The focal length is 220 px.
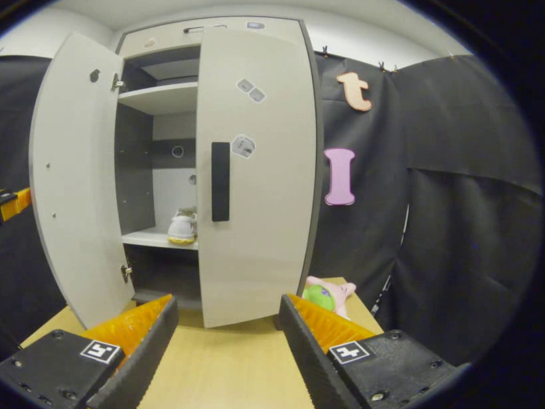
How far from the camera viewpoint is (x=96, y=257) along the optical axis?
1.100 feet

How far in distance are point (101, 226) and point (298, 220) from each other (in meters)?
0.452

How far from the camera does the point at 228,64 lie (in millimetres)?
334

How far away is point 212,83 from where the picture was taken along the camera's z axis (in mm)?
330

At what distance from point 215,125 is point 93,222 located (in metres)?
0.349

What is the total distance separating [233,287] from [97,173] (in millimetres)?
432

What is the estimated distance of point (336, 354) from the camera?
0.223ft

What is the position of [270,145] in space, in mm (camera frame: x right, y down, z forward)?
(0, -130, 404)

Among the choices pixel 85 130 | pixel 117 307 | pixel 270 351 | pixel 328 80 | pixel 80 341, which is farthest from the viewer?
pixel 328 80

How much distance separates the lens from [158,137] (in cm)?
64.4

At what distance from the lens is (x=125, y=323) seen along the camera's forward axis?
80 millimetres

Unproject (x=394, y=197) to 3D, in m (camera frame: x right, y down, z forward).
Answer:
(0.676, -0.053, 1.027)

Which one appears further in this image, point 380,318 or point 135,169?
point 380,318

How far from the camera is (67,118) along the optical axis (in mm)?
220

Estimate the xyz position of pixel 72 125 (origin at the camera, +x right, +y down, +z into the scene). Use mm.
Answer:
(-362, -188, 241)

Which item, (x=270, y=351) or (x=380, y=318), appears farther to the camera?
(x=380, y=318)

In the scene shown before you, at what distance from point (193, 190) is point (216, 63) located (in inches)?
19.69

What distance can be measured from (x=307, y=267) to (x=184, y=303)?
1.174 ft

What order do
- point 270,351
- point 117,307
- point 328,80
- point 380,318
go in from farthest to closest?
point 380,318 > point 328,80 > point 270,351 > point 117,307

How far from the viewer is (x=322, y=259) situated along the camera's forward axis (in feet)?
3.582

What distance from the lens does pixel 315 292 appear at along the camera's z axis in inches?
29.45

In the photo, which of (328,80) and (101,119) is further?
(328,80)

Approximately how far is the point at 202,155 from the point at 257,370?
1.947ft
